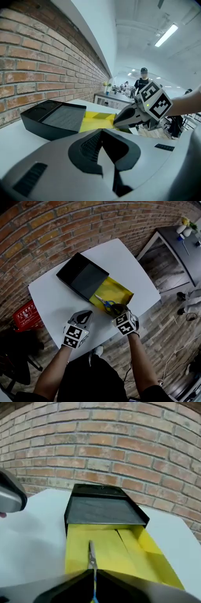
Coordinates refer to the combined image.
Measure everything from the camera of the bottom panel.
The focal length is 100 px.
Question: how far away is the yellow box at <142, 552> from the scissors at <92, 558>
Reply in plain English.
Answer: About 12.8 cm.

Question: how far away is pixel <22, 498> from the black sleeve at <100, 510>
Reply in plain English.
Answer: About 18.1 cm.

Question: how far away is pixel <20, 533> from pixel <22, 576>
Reply in plain English.
Answer: About 13.3 cm.

